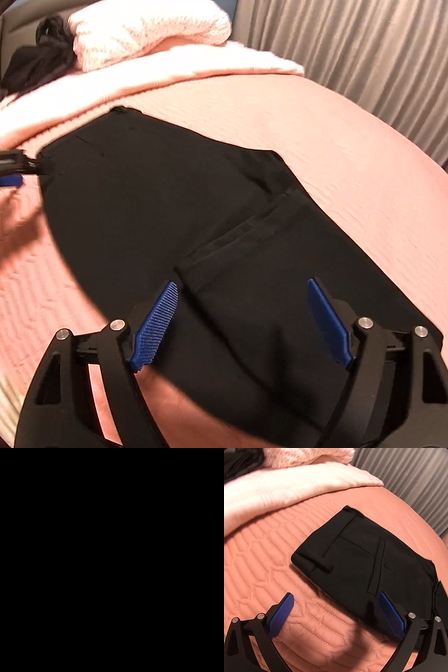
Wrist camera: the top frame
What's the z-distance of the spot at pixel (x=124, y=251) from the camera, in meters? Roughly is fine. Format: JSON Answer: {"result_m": 0.17}
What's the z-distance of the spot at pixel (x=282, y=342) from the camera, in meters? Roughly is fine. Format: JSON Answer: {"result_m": 0.14}
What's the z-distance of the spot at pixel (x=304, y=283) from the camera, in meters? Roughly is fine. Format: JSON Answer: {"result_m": 0.17}
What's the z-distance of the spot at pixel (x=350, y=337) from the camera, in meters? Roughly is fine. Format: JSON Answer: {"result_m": 0.06}
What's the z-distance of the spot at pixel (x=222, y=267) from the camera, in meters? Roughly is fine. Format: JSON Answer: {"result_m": 0.17}
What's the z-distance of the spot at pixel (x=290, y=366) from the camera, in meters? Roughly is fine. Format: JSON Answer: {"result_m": 0.13}
